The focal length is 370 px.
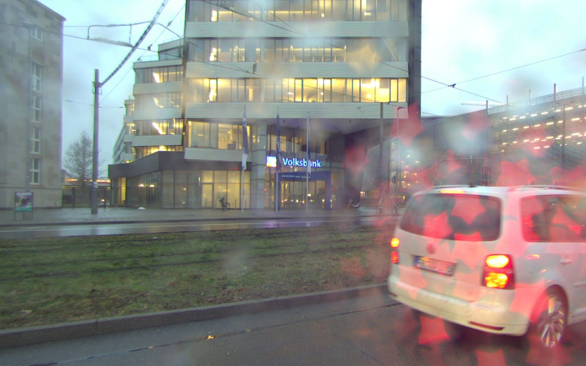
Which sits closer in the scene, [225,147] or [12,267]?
[12,267]

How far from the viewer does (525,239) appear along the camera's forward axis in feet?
11.1

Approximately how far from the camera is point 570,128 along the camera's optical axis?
75002 millimetres

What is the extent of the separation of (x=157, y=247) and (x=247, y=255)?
2.56 meters

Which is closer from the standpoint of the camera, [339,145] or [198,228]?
[198,228]

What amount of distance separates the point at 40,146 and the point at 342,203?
28455mm

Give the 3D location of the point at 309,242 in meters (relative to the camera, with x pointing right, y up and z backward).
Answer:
(0.49, -1.62, -10.50)

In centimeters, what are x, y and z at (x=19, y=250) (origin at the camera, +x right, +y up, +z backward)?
(-627, -150, -914)

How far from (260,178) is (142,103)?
3442 centimetres

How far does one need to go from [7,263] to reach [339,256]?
6.46m

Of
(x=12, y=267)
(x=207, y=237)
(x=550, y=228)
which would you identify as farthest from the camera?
(x=207, y=237)

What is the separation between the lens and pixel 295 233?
13088 mm

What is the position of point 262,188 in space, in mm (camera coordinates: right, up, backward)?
(-2874, -521, -36576)

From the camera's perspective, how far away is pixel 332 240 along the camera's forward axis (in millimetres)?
11054

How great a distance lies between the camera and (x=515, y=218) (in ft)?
11.0

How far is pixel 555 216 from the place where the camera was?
371cm

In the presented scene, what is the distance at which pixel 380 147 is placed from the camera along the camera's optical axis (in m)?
30.8

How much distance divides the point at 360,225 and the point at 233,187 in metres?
23.8

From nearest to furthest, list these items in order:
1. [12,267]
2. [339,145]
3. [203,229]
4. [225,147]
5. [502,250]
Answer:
[502,250] < [12,267] < [203,229] < [225,147] < [339,145]

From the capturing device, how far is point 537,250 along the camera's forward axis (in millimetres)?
3416

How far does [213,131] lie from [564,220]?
117 ft

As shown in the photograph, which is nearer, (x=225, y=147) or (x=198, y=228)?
(x=198, y=228)

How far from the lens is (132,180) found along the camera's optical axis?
170 feet
